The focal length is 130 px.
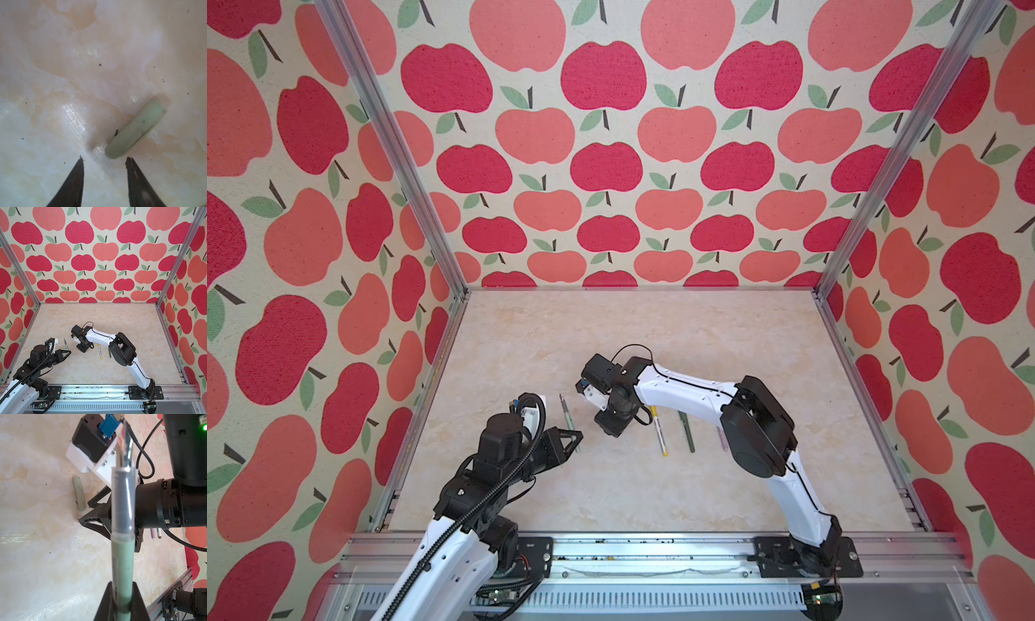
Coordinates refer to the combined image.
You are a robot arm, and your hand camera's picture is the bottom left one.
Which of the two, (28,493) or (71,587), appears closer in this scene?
(28,493)

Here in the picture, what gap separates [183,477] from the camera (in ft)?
0.339

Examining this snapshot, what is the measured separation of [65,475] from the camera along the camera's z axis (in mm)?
238

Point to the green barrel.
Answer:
(122, 560)

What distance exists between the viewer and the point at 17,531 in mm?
183

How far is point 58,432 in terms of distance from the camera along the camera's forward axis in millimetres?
239

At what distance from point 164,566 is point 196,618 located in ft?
0.538

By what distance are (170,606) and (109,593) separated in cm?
46.5

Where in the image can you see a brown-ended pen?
(159, 532)

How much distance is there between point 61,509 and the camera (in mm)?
225

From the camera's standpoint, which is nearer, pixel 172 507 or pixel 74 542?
pixel 172 507

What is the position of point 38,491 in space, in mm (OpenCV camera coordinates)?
(-92, -36, 205)

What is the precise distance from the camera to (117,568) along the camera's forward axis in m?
0.063

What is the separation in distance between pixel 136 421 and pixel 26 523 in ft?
1.566

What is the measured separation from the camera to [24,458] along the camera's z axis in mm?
198

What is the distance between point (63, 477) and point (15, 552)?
4.88 inches

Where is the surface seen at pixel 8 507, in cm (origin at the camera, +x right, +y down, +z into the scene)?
(-11.6, -1.2, 18.0)

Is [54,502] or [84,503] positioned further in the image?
[84,503]

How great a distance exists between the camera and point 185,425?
75 millimetres
